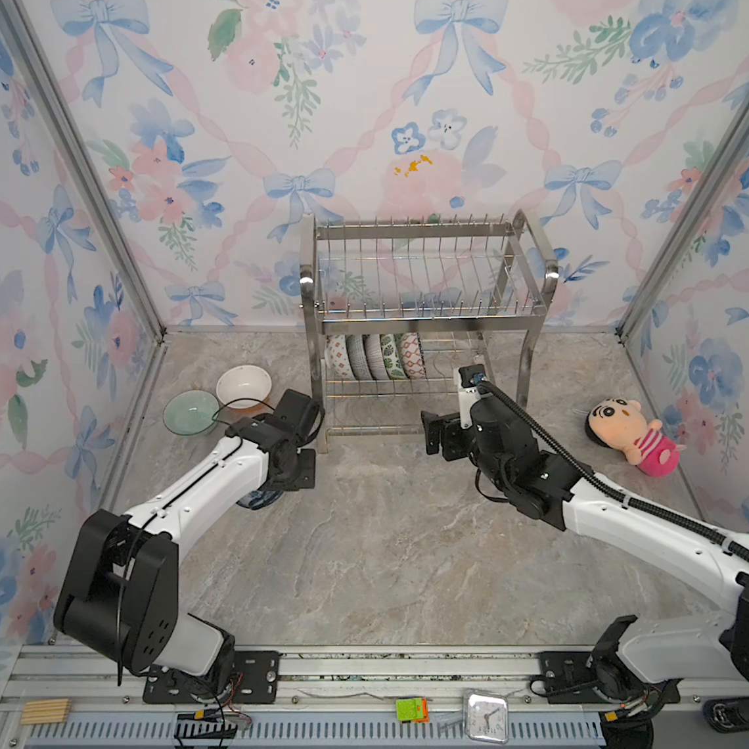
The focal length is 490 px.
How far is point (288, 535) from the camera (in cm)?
90.0
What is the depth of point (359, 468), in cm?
99.4
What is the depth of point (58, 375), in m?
0.878
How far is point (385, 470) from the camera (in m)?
0.988
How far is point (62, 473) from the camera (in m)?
0.892
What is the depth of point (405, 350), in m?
1.033
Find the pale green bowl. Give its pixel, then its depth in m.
(188, 410), 1.028 m
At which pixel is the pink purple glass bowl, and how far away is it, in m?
(376, 363), 1.023 m
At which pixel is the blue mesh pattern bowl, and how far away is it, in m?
(412, 356), 1.024 m
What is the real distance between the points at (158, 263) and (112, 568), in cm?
81.0
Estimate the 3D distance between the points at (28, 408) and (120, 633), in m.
0.503
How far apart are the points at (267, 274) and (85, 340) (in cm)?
40.7
